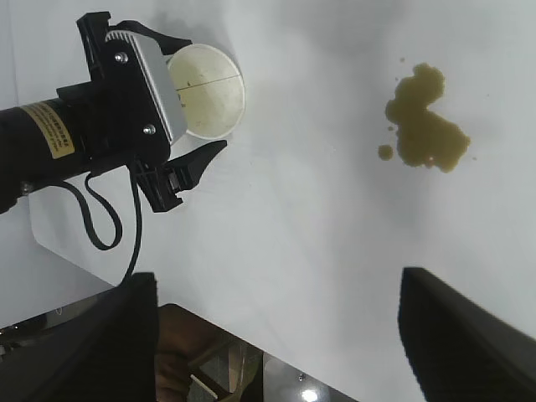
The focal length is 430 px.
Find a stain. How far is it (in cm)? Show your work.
Pixel: (430, 141)
Edges: (405, 78), (444, 171)
Apparent size = sqrt((444 - 405)^2 + (171 - 78)^2) = 101 px
Physical size: about 7.1 cm
Depth = focal length * physical size / apparent size = 430 * 7.1 / 101 = 30.2 cm
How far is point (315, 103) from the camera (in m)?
0.351
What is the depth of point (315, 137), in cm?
35.6
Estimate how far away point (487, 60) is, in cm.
27.1
